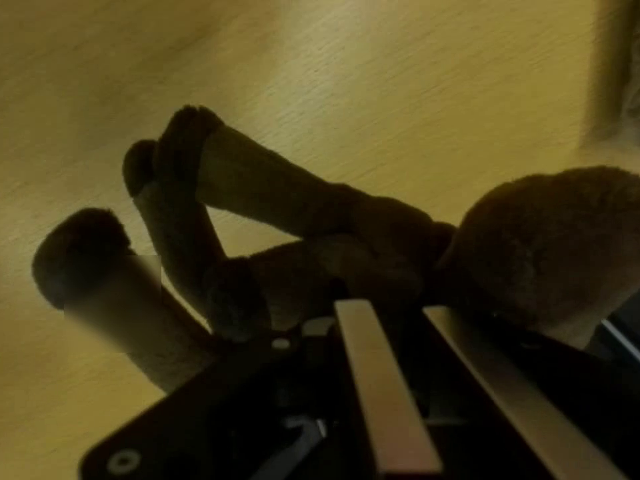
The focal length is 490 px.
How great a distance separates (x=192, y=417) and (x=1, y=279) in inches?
10.99

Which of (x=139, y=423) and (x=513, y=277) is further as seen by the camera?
(x=513, y=277)

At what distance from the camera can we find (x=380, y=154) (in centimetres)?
33.1

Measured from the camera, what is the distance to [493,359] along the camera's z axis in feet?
0.363

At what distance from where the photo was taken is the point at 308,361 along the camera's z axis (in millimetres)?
119

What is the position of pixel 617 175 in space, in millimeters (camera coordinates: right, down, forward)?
(76, -16, 131)

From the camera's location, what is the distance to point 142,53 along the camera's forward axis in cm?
24.3

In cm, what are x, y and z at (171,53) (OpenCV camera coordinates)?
(-7.7, -9.6, 24.8)

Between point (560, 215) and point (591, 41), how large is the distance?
0.833 feet

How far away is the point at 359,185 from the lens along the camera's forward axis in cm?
34.3

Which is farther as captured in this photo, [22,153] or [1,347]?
[1,347]

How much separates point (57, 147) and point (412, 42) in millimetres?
208

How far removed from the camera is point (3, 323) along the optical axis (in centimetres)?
32.3

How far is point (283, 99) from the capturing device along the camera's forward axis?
11.13 inches

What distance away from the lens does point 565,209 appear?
129mm

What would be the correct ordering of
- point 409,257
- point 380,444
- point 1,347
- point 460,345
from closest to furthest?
point 380,444 < point 460,345 < point 409,257 < point 1,347

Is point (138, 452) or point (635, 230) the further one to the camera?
point (635, 230)

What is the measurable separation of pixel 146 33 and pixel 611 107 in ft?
1.051

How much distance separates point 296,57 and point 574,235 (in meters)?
0.190

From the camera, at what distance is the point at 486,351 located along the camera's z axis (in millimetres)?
115

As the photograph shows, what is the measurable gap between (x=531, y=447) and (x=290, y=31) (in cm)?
23.4

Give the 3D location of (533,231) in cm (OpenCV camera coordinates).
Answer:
(5.4, -0.2, 12.9)

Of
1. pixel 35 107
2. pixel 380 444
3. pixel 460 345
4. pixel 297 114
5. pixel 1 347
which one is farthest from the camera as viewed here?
pixel 1 347
